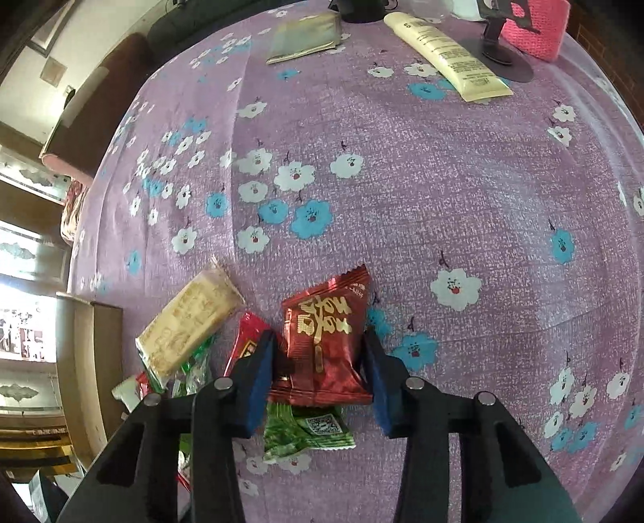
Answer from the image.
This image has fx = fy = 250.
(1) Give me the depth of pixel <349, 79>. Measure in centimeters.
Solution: Around 15.7 centimeters.
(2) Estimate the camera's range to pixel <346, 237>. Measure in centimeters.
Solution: The camera is 13.6 centimeters from pixel <346, 237>.
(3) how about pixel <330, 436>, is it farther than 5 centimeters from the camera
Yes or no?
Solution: Yes.
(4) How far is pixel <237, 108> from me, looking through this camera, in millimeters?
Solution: Looks like 187 millimeters.
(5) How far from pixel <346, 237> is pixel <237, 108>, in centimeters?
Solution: Looks like 17.1 centimeters.
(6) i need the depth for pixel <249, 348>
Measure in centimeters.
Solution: Maybe 12.9 centimeters.
